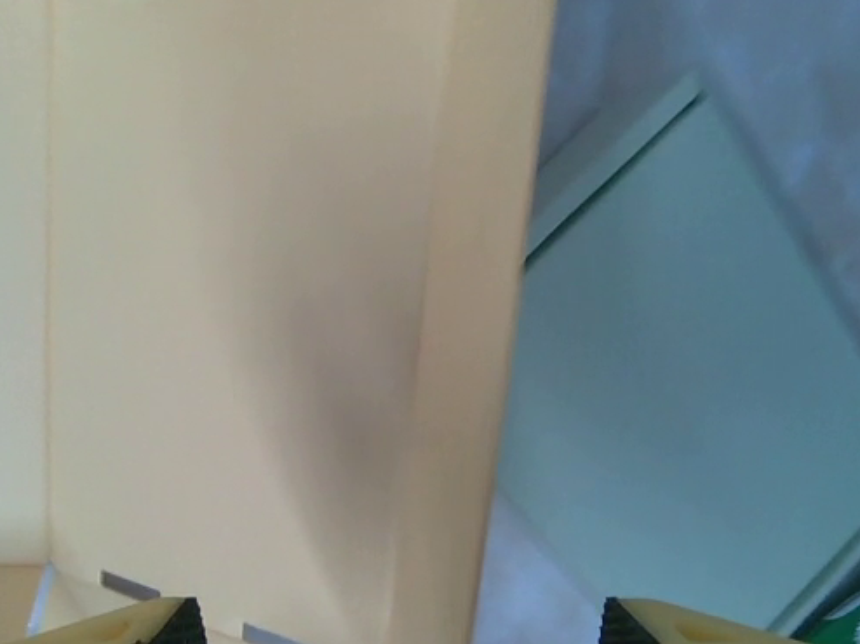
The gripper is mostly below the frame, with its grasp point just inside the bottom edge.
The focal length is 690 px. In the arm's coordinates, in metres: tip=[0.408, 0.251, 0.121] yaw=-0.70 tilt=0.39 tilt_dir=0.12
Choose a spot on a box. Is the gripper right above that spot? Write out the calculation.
Box: at (185, 207)
Going straight down, the gripper lands at: (299, 435)
Offset right in the picture ≈ -0.028 m
Offset up in the picture ≈ 0.063 m
Picture right, in the arm's axes = (cos(yaw), sin(yaw)) = (cos(-0.70), sin(-0.70)) = (0.765, -0.644)
Picture up, in the arm's axes = (-sin(yaw), cos(yaw)) = (0.644, 0.765)
Move = offset right · picture right + offset up · picture up = -0.028 · (0.765, -0.644) + 0.063 · (0.644, 0.765) = (0.019, 0.066) m
Target = tip + move = (0.408, 0.251) + (0.019, 0.066) = (0.427, 0.317) m
Distance to move = √(0.019² + 0.066²) = 0.069 m
Lined up (within 0.02 m)? 0.069 ≥ 0.02, so no
